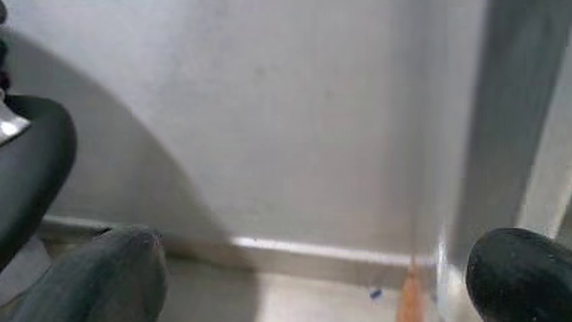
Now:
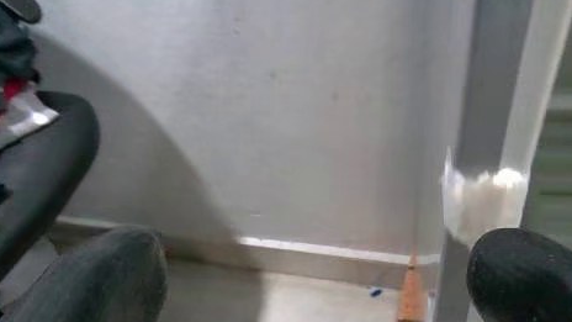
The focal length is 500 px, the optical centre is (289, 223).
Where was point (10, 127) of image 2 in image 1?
out of view
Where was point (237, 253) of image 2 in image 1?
[230, 254]
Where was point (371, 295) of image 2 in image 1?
[370, 297]
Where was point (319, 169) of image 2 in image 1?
[313, 170]
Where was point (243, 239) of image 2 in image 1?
[236, 240]
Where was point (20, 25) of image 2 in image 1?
out of view
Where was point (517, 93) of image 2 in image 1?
[534, 195]
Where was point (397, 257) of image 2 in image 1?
[397, 257]
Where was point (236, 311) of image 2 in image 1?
[230, 314]
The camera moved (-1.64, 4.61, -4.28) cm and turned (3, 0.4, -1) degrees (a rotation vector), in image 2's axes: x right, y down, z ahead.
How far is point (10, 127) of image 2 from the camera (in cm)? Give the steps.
Match in image 1: out of view, so can't triangulate
Depth ≈ 62.0 cm
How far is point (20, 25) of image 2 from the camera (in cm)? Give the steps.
Match in image 1: out of view, so can't triangulate
Depth ≈ 63.8 cm
